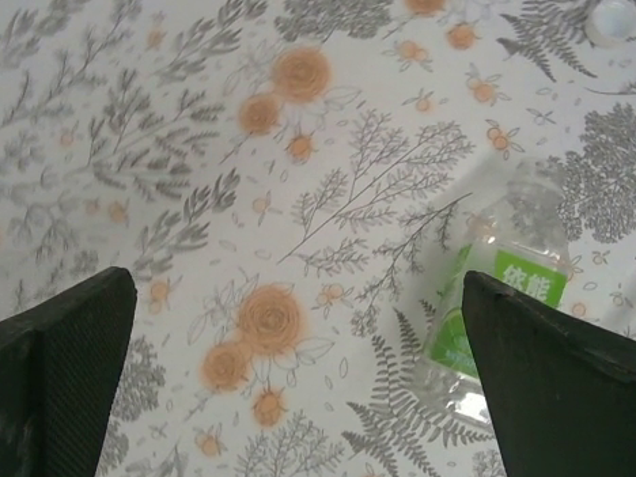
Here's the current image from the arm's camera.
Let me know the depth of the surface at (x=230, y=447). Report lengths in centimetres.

34.8 cm

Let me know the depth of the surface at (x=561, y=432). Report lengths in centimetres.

9.2 cm

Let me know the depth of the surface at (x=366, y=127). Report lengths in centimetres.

36.9 cm

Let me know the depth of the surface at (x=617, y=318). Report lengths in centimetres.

35.4 cm

